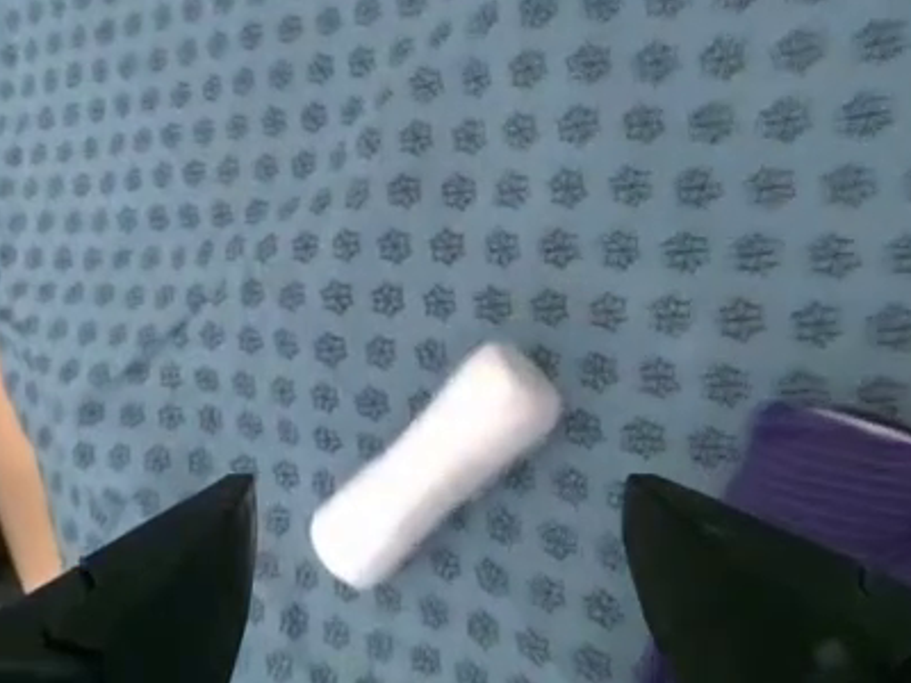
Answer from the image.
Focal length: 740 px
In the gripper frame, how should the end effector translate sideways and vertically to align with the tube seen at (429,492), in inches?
Move the gripper 0.2 in to the right and 1.4 in down.

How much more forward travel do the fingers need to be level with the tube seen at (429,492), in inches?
2.6 in ahead.

